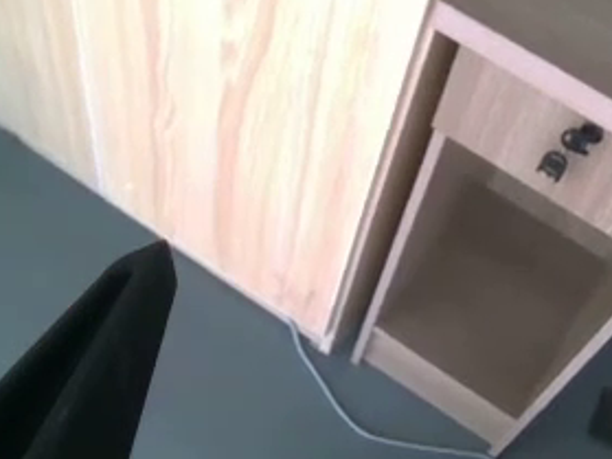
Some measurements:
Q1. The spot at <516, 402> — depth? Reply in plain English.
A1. From the lens, the spot at <516, 402> is about 106.0 cm away.

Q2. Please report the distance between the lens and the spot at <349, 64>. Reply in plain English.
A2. The estimated depth of the spot at <349, 64> from the camera is 76.8 cm.

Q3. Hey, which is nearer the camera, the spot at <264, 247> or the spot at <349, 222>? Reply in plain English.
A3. When the spot at <264, 247> and the spot at <349, 222> are compared by distance to the camera, the closer is the spot at <349, 222>.

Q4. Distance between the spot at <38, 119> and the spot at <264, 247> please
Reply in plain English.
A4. distance from the spot at <38, 119> to the spot at <264, 247> is roughly 45.0 cm

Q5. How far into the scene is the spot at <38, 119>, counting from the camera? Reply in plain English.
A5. Along the camera's viewing axis, the spot at <38, 119> is 123.3 cm out.

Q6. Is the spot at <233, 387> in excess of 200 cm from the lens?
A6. No

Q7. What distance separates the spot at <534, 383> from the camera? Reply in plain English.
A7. From where the picture was taken, the spot at <534, 383> is about 108.4 cm away.

